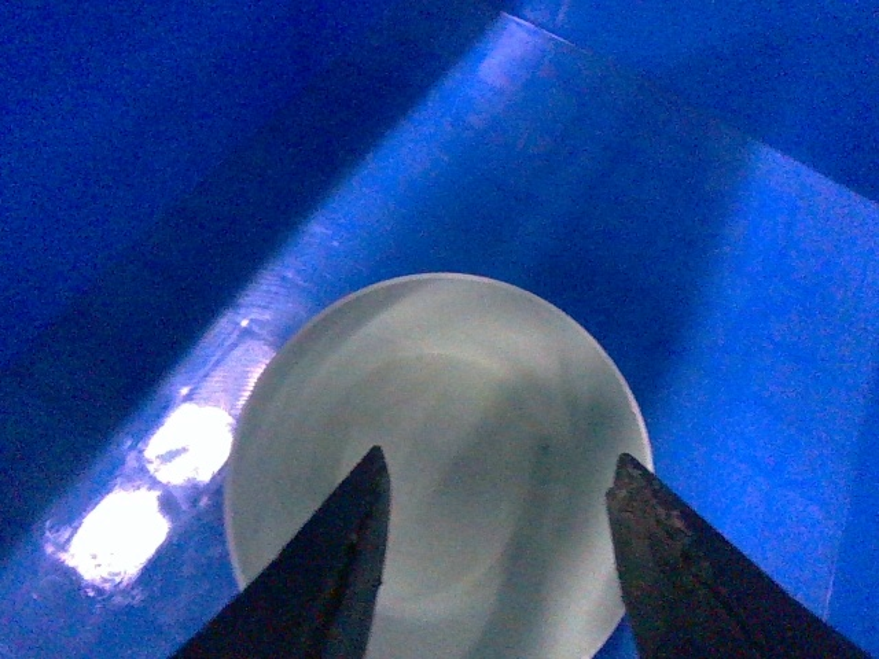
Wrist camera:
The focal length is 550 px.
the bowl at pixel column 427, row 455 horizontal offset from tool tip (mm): 19 to the left
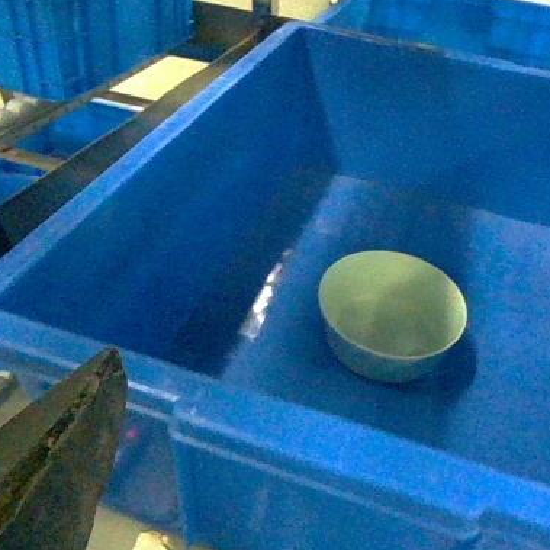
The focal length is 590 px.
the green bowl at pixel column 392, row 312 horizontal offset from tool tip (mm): 53 to the right
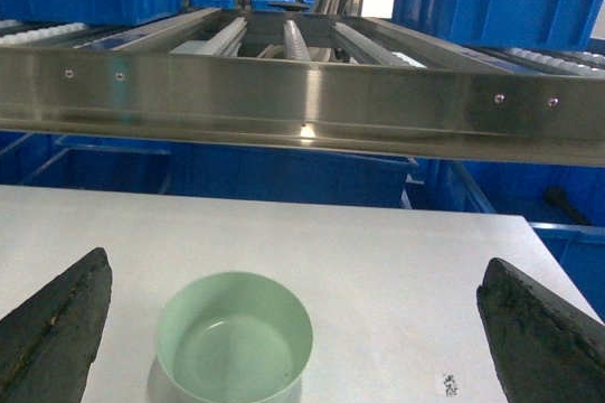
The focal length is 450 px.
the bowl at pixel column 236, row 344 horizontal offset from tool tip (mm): 30 to the left
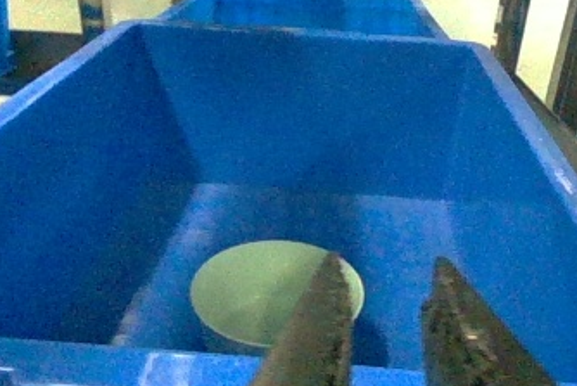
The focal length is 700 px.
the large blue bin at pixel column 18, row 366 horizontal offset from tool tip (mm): 110 to the left
